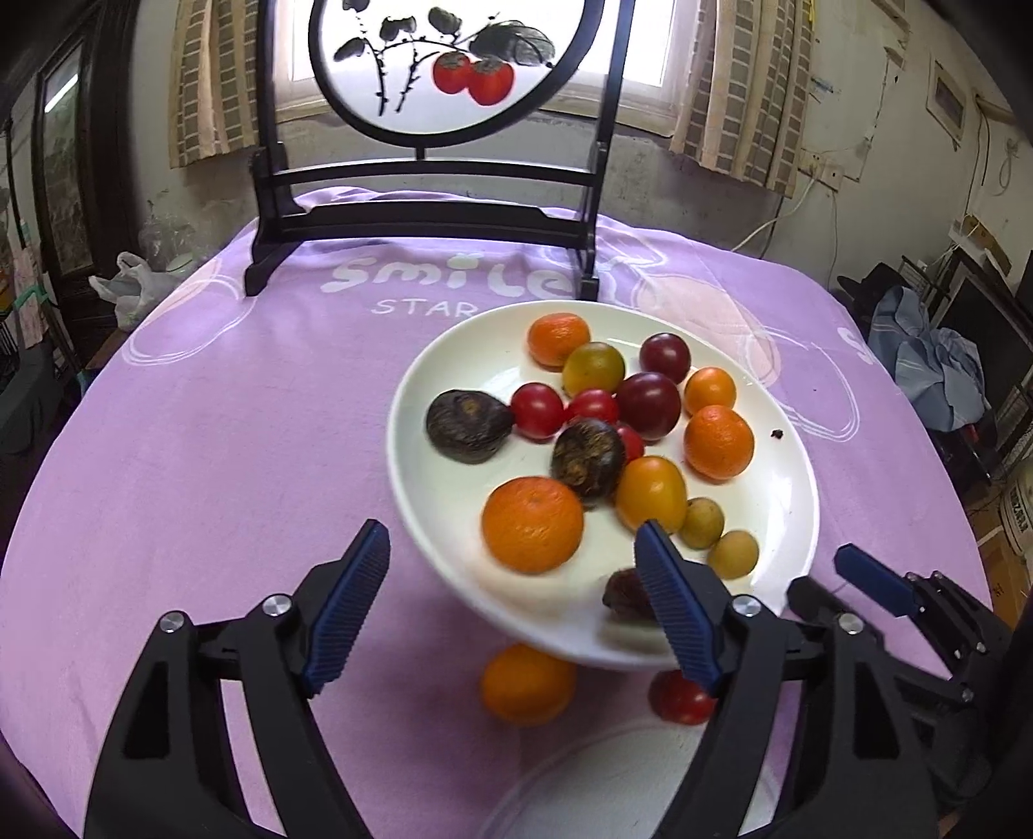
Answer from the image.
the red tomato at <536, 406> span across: 28mm
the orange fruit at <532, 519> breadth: 43mm
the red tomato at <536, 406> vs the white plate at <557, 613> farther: The red tomato
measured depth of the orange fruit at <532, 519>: 158mm
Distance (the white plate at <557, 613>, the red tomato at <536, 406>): 109mm
